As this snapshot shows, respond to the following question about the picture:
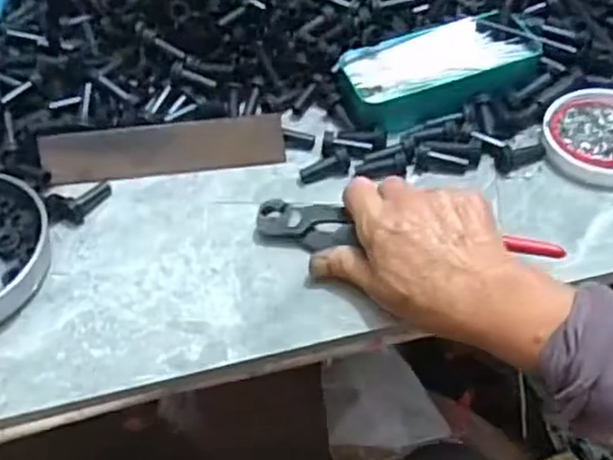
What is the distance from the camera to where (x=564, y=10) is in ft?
2.002

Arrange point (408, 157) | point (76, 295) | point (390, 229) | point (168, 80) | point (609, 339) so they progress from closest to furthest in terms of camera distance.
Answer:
point (609, 339)
point (390, 229)
point (76, 295)
point (408, 157)
point (168, 80)

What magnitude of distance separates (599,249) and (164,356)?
0.297m

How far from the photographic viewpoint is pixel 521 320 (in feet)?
1.176

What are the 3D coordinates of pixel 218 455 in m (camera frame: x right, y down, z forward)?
(-0.143, 0.367, 1.108)

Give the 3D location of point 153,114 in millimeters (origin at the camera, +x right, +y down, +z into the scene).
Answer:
(-122, -91, 572)

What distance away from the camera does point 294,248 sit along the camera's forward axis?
48.6 centimetres

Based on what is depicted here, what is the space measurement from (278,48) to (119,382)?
1.001 ft

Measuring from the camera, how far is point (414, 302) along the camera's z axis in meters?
0.402

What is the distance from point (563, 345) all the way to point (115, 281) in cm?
29.3

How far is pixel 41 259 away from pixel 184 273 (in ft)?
0.329

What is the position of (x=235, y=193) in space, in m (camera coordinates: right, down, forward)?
(-0.052, -0.026, 0.521)

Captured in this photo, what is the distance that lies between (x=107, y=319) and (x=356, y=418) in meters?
0.791

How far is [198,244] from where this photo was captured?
49.1 cm

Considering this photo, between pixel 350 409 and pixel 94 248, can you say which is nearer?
pixel 94 248

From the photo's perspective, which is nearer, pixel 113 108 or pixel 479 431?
pixel 113 108

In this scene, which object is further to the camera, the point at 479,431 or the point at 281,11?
the point at 479,431

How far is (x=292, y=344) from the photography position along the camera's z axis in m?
0.431

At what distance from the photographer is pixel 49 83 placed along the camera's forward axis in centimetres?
59.4

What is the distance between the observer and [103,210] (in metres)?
0.518

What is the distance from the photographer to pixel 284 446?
3.694 ft

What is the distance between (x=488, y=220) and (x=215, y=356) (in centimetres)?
18.6

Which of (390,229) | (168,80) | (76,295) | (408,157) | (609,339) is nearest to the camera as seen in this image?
(609,339)
